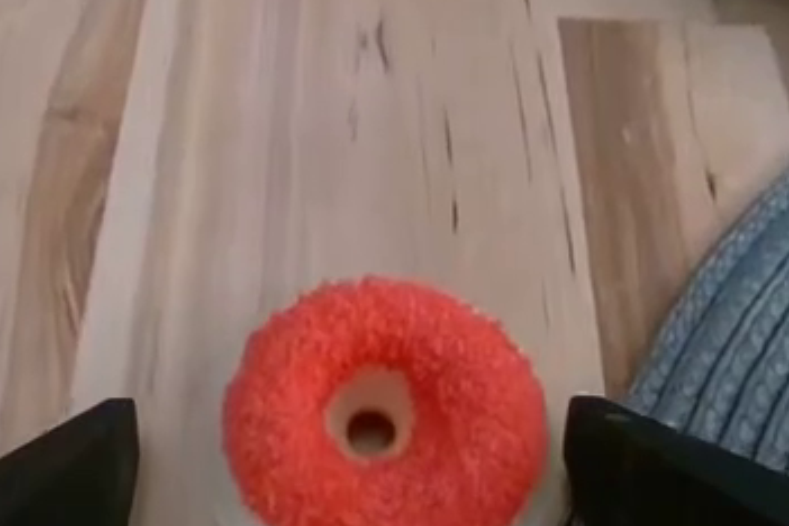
in-plane offset from the tool axis to the small red donut @ <378, 356>: right: 0.2 centimeters / up: 1.2 centimeters
viewer distance to the small red donut @ <378, 356>: 10.4 centimeters
